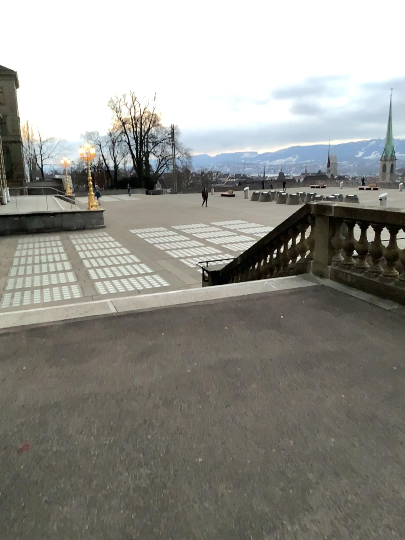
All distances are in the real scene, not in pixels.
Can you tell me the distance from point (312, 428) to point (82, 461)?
1384mm

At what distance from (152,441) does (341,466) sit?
3.59 feet

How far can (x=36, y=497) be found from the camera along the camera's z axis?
224 cm

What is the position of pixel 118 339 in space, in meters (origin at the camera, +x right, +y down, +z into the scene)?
(-0.82, 0.74, 4.41)

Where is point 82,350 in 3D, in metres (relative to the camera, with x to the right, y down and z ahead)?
(-1.11, 0.80, 4.15)

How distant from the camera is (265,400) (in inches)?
123

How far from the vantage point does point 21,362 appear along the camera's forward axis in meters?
3.90

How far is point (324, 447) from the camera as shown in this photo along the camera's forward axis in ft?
8.46

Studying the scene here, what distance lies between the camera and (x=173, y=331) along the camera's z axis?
462 centimetres

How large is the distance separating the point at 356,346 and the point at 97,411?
7.71 ft

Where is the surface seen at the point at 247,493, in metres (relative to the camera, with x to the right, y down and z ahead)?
(0.22, 1.14, 2.22)

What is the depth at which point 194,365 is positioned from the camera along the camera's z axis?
12.4 ft

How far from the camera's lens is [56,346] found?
14.0 feet

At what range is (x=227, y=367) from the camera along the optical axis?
371 cm

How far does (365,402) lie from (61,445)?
2.00 m

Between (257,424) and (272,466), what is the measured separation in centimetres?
42

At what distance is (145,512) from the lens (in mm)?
2115
